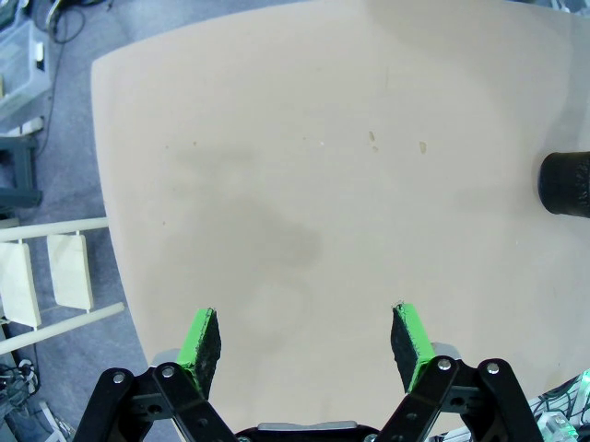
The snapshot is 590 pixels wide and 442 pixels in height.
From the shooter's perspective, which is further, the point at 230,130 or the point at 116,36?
the point at 116,36

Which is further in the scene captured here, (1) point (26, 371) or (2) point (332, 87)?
(1) point (26, 371)

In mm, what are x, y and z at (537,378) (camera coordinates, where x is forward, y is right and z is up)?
(378, 374, -234)

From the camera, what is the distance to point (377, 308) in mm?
365

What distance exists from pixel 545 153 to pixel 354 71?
10.45 inches

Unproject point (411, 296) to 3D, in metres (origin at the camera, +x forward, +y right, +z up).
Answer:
(0.362, 0.134, -0.080)

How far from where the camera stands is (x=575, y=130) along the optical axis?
32.8 centimetres

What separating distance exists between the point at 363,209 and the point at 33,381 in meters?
2.035

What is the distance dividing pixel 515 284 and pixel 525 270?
0.023 metres

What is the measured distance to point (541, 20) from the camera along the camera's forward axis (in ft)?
1.010

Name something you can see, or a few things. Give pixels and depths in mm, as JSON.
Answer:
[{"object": "brown table", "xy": [304, 185], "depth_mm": 348}, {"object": "pen holder", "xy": [568, 183], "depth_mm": 284}]

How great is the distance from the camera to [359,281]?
361 millimetres

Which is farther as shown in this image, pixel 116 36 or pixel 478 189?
pixel 116 36

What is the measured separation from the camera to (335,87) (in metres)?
0.333

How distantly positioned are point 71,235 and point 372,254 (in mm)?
1188

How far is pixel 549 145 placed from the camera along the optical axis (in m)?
0.333

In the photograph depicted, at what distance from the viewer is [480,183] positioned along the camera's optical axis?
1.124 feet

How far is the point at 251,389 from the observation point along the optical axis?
384 millimetres
